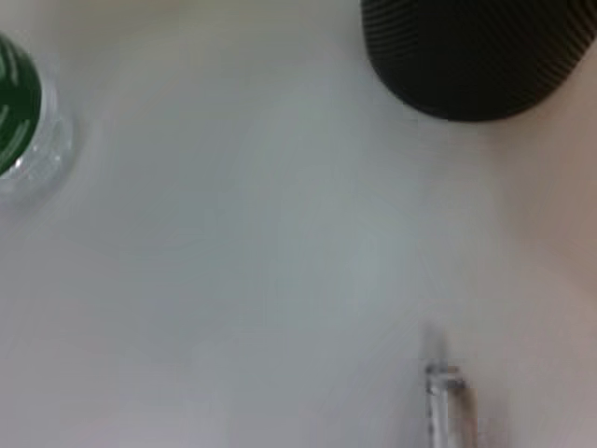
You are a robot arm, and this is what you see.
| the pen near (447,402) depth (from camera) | 18 cm |
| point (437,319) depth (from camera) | 19 cm |
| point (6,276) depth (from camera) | 21 cm |
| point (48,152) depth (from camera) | 20 cm |
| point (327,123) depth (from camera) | 21 cm |
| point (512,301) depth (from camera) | 19 cm |
